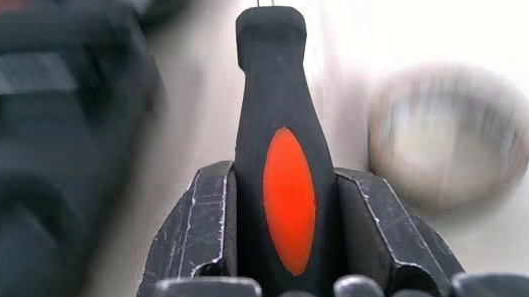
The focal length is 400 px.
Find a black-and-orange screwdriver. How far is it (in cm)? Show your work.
Location: (284, 169)
Edges: (235, 157), (330, 153)
Apparent size = √((330 - 235)² + (157 - 153)²) = 95 px
True size ≈ 2.0 cm
Distance from the camera = focal length × true size / apparent size = 400 × 2.0 / 95 = 8.4 cm
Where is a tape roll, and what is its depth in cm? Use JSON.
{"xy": [452, 132], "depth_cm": 13.4}
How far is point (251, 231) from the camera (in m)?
0.079
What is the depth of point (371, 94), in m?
0.149
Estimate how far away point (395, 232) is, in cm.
6.3
